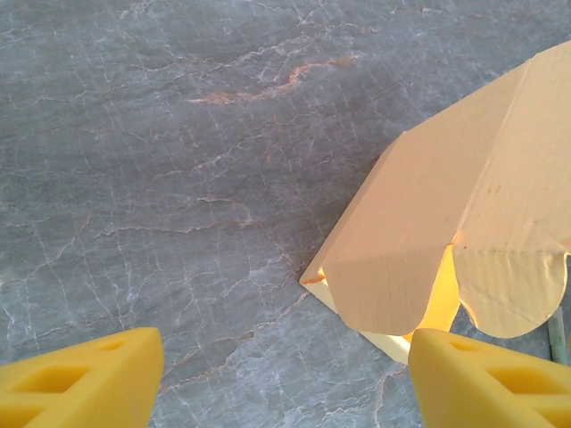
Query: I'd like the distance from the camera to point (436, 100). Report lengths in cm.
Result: Around 37.6 centimetres.
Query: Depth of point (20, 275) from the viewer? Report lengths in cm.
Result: 20.2 centimetres from the camera.
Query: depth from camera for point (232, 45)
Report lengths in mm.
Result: It's 296 millimetres away.
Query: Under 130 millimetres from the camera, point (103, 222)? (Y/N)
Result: N
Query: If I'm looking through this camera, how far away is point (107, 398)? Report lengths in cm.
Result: Estimated at 6.7 centimetres.
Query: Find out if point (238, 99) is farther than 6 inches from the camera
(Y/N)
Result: Y
